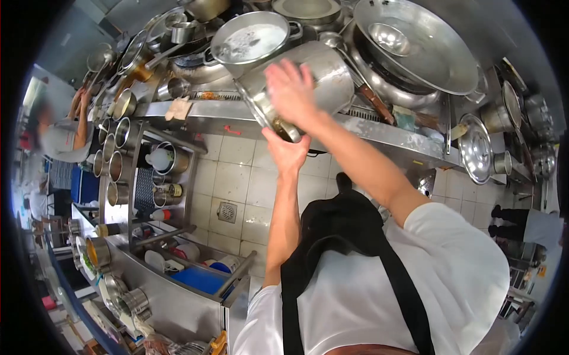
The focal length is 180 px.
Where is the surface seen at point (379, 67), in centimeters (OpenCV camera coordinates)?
(34.2, -42.4, 56.8)

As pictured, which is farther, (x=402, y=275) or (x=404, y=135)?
(x=404, y=135)

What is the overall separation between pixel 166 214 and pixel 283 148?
4.291 feet

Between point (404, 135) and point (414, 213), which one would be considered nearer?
point (414, 213)

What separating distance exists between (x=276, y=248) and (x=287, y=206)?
0.100 metres

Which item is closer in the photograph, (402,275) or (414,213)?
(402,275)

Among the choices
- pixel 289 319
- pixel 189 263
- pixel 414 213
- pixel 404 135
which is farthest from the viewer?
pixel 189 263

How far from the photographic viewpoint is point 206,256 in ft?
3.972

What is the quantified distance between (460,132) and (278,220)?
82.1 cm

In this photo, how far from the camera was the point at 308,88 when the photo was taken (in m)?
0.363

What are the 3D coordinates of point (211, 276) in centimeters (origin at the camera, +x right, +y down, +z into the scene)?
(-45.9, 57.3, 85.1)

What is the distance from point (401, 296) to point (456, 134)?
2.575 feet

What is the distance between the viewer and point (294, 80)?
14.23 inches

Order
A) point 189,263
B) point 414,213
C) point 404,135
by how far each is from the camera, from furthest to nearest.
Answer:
point 189,263
point 404,135
point 414,213

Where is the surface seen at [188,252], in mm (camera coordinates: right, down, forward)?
(-820, 606, 1188)

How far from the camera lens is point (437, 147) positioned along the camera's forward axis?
0.588 meters

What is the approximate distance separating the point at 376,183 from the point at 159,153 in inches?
49.87

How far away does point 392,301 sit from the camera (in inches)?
5.39

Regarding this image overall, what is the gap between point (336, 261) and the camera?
279mm

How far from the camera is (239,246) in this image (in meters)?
1.426

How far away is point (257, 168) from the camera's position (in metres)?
1.462

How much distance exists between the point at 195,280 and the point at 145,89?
113.3 cm

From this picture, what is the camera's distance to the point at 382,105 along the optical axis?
61.8 centimetres
